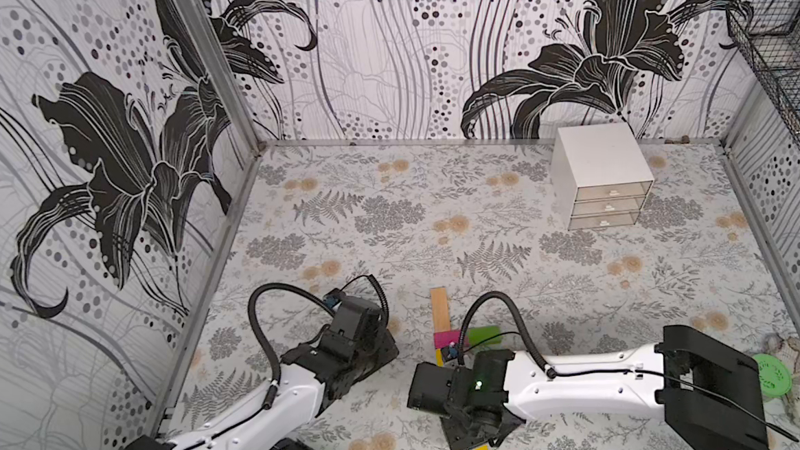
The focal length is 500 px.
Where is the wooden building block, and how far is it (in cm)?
(440, 301), 95.6 cm
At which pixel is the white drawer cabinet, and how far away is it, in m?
(602, 175), 0.981 m
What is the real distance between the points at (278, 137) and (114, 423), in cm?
69.0
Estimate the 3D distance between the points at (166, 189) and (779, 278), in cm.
120.3
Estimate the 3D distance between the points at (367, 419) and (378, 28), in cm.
74.6
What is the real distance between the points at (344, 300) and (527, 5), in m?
0.676
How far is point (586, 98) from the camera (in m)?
1.176
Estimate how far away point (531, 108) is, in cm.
121.3
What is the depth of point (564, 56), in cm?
109.6
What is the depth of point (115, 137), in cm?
78.9
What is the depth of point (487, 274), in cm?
100.8
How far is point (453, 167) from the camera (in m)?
1.196
